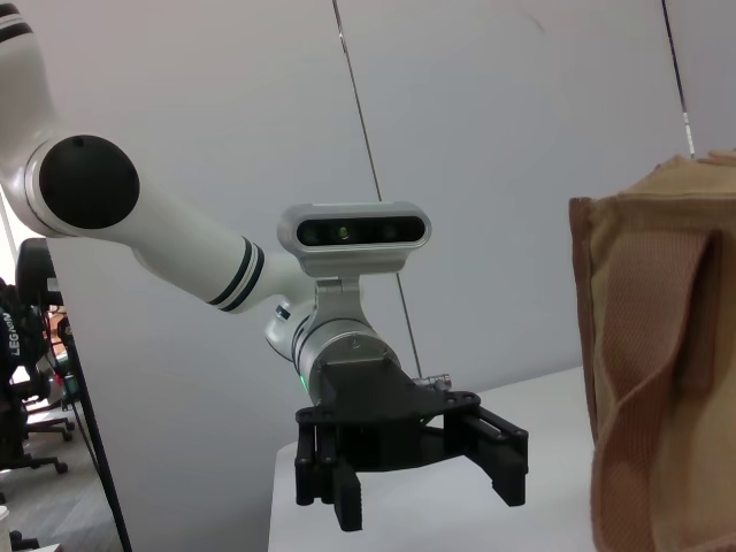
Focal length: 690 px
Question: Where along the depth axis is pixel (543, 186), counting from the camera? Roughly is fine. Answer in a sentence.
Answer: Relative to the camera, pixel (543, 186) sits at a depth of 0.85 meters.

Question: Where along the depth axis is pixel (207, 98), counting from the camera? Roughly is fine. Answer in a sentence.
Answer: Relative to the camera, pixel (207, 98) sits at a depth of 0.81 meters.

Question: Where along the depth axis is pixel (193, 171), counting from the camera? Roughly is fine. Answer in a sentence.
Answer: Relative to the camera, pixel (193, 171) sits at a depth of 0.81 meters.

